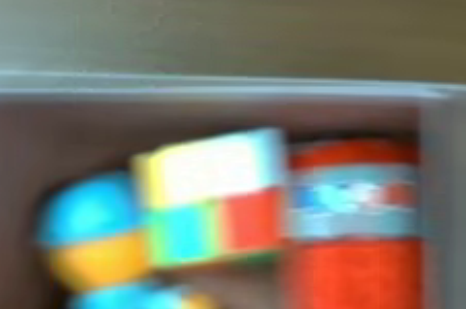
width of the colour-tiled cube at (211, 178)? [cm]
6.0 cm
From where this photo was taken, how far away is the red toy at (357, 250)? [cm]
25.3 cm
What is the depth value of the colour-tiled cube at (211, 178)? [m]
0.280 m
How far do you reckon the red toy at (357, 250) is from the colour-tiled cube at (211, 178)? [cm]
7.1 cm
